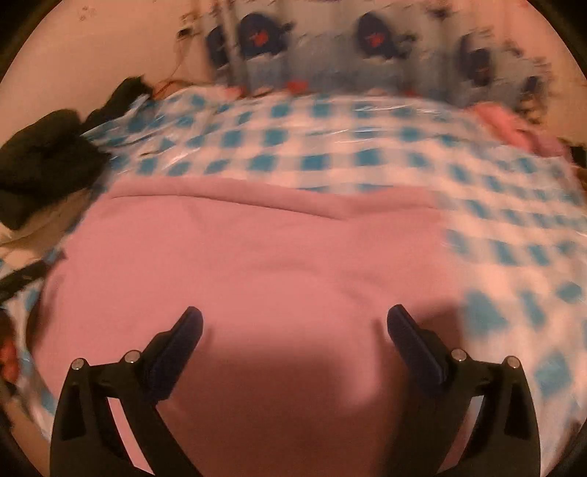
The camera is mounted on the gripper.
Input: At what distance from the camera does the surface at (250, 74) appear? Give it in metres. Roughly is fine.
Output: 0.71 metres
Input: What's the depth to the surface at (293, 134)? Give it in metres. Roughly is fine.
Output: 0.52 metres
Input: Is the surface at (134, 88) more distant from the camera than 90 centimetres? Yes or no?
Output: no
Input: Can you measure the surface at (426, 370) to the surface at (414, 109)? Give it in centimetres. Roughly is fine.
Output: 67 centimetres
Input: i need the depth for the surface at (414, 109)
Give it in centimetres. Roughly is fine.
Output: 49 centimetres
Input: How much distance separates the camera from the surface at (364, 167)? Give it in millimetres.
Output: 408 millimetres
